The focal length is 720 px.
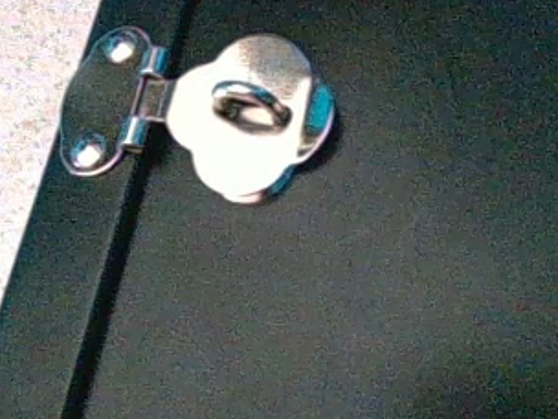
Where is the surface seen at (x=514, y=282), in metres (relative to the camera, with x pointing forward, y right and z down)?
(0.080, 0.026, 0.008)

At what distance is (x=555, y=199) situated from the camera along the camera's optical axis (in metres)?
0.081

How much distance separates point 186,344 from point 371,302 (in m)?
0.024

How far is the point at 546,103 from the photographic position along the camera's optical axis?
85 mm

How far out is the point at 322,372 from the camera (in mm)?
84

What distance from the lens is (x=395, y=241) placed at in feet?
0.282

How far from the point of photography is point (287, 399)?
8.4 cm

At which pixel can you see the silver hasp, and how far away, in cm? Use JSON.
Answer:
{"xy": [213, 118], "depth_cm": 9.4}

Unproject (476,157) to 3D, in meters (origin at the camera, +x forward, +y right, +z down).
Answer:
(0.086, 0.024, -0.006)

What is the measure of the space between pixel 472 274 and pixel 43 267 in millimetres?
56

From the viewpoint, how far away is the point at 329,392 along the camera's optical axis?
0.273 feet

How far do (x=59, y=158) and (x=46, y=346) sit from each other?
2.6cm

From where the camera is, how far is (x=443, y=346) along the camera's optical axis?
0.265 ft

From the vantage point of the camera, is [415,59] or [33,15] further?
[33,15]

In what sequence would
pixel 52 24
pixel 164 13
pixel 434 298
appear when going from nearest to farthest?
pixel 434 298, pixel 164 13, pixel 52 24

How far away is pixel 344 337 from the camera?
8.5cm

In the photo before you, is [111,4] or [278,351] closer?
[278,351]
